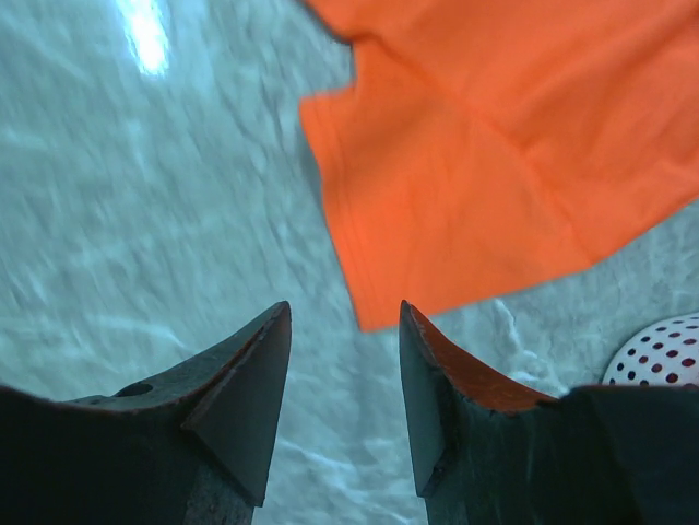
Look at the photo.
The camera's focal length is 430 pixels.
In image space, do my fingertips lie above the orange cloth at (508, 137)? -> No.
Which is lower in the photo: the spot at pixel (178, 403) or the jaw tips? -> The spot at pixel (178, 403) is lower in the photo.
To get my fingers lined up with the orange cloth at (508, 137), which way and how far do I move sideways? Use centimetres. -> Close to 8.8 cm to the right.
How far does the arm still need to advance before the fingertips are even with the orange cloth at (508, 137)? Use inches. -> Roughly 4.9 in.
